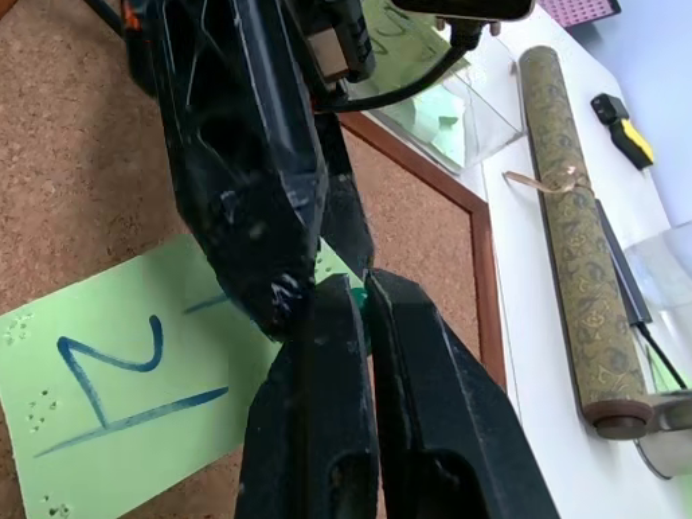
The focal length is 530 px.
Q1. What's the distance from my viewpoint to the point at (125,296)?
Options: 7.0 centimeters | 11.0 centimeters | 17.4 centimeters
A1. 11.0 centimeters

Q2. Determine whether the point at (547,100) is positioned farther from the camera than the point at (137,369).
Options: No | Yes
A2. Yes

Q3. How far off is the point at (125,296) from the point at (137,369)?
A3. 1.8 centimeters

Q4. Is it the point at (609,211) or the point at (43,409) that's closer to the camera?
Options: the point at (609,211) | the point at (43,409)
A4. the point at (43,409)

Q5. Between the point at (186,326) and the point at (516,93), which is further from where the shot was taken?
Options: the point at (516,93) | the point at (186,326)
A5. the point at (516,93)

